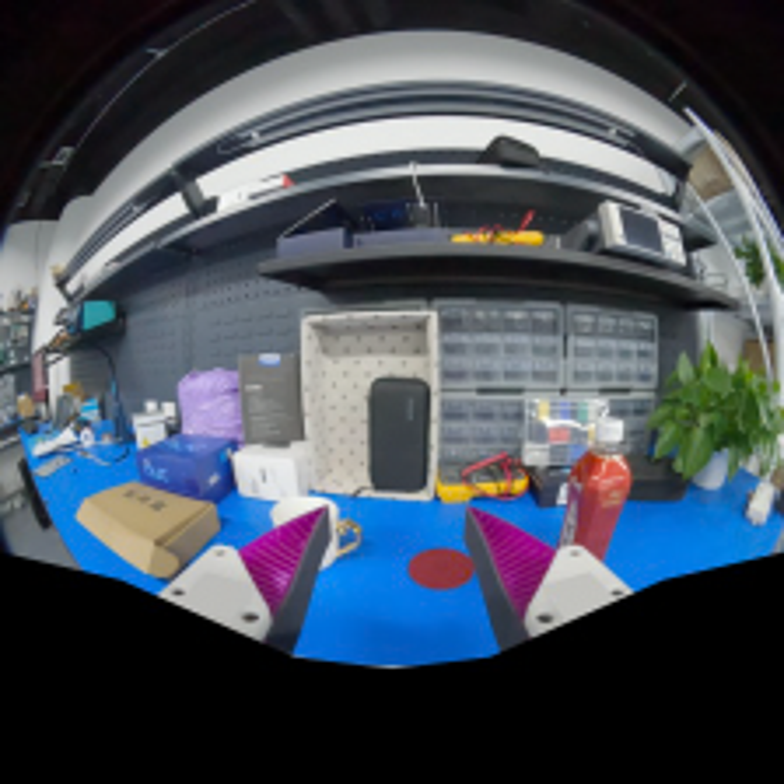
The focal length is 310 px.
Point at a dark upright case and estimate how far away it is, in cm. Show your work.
Position in the image: (397, 435)
Edges: (369, 434), (428, 434)
Size in the image = 428 - 369 = 59 px
Real size ≈ 10.9 cm
Depth = focal length · real size / size in the image = 310 · 10.9 / 59 = 57.3 cm
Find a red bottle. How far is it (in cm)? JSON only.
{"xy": [600, 495], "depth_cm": 21.3}
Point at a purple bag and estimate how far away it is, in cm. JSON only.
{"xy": [211, 404], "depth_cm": 62.4}
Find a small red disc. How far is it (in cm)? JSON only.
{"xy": [439, 565], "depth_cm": 36.0}
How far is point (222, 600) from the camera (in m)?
0.061
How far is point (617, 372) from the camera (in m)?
0.548
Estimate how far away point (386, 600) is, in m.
0.297
